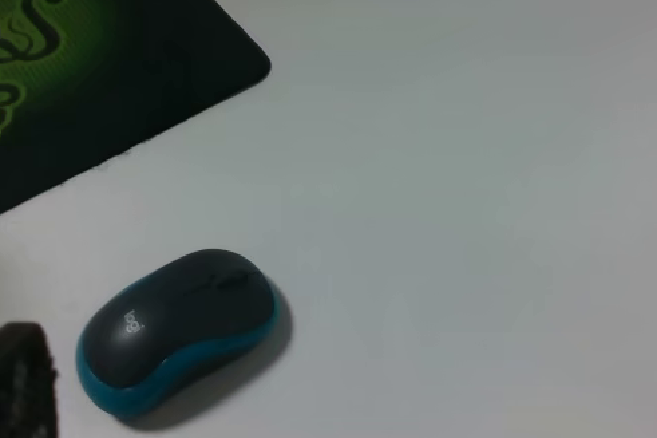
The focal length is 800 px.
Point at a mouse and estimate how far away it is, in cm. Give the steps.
Location: (186, 320)
Endpoints: (81, 382), (261, 274)
Size in the image = sqrt((261 - 81)^2 + (382 - 274)^2) = 210 px
True size ≈ 9.6 cm
Distance from the camera = focal length * true size / size in the image = 800 * 9.6 / 210 = 36.6 cm
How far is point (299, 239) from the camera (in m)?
0.439
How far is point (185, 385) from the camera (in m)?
0.378
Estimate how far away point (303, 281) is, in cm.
42.2
